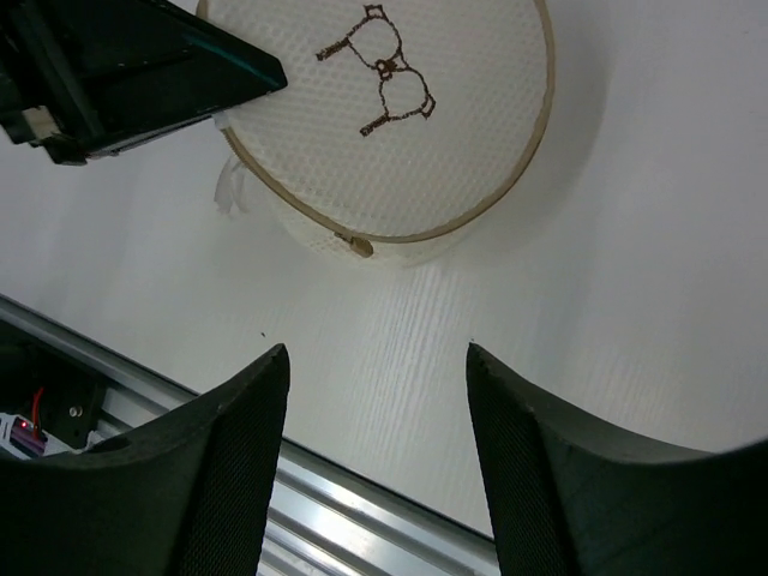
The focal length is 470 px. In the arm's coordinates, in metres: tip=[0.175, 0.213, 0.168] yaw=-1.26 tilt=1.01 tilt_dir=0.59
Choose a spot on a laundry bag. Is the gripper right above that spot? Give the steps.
Laundry bag: at (406, 123)
Where the gripper would land: (477, 342)
Offset right in the picture ≈ -0.012 m
Offset up in the picture ≈ 0.104 m
Picture right, in the arm's axes = (cos(yaw), sin(yaw)) = (cos(-1.26), sin(-1.26)) = (0.306, -0.952)
Picture up, in the arm's axes = (-sin(yaw), cos(yaw)) = (0.952, 0.306)
Move = offset right × picture right + offset up × picture up = -0.012 × (0.306, -0.952) + 0.104 × (0.952, 0.306) = (0.095, 0.043) m
Goal = tip + move = (0.175, 0.213) + (0.095, 0.043) = (0.270, 0.256) m
Distance to move = √(0.095² + 0.043²) = 0.104 m
Lined up (within 0.02 m)? 0.104 ≥ 0.02, so no
